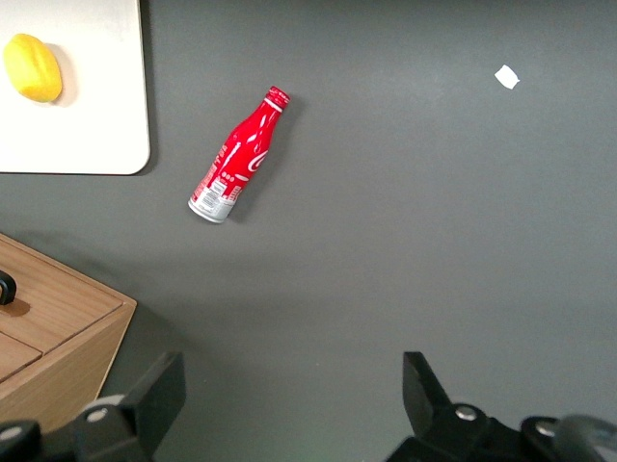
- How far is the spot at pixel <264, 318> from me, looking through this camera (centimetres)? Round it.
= 55
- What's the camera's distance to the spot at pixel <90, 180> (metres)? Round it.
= 0.52
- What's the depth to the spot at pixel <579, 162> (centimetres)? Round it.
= 48
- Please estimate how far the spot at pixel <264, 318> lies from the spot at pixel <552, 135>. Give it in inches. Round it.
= 18
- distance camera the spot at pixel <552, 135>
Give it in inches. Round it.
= 19
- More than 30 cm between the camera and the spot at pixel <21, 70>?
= Yep.
